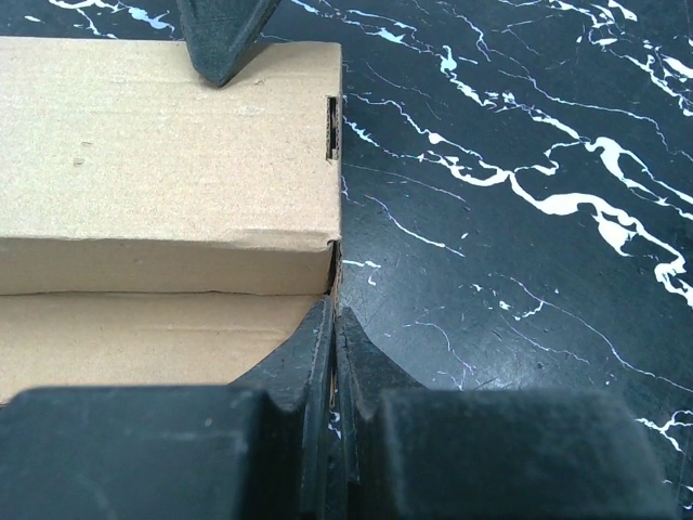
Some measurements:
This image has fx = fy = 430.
<question>How much farther away does the spot at (x=543, y=338) sit than the box at (x=162, y=152)?
(A) 48 mm (B) 31 mm</question>
<answer>B</answer>
<question>How far apart, point to point, are the box at (x=162, y=152) and the spot at (x=379, y=365)?
(A) 64 mm (B) 39 mm (C) 107 mm</question>
<answer>C</answer>
<question>Please determine how far apart the spot at (x=410, y=276) and the spot at (x=121, y=187) are.
(A) 118 mm (B) 59 mm</question>
<answer>A</answer>
<question>What's the distance from my viewpoint to the spot at (x=379, y=365)?
(A) 91 mm (B) 59 mm</question>
<answer>A</answer>
<question>Let me know the depth of the spot at (x=565, y=306).
(A) 95 mm (B) 184 mm</question>
<answer>B</answer>
<question>In terms of distance from the camera, does the spot at (x=410, y=276) exceed the spot at (x=121, y=187)?
(A) Yes (B) No</question>
<answer>A</answer>
<question>For the spot at (x=474, y=317) and the spot at (x=551, y=395), which is farther from the camera?
(A) the spot at (x=551, y=395) (B) the spot at (x=474, y=317)</question>
<answer>B</answer>
<question>What's the length of the vector from the spot at (x=551, y=395) to the spot at (x=565, y=306)?
(A) 99 mm (B) 172 mm</question>
<answer>B</answer>
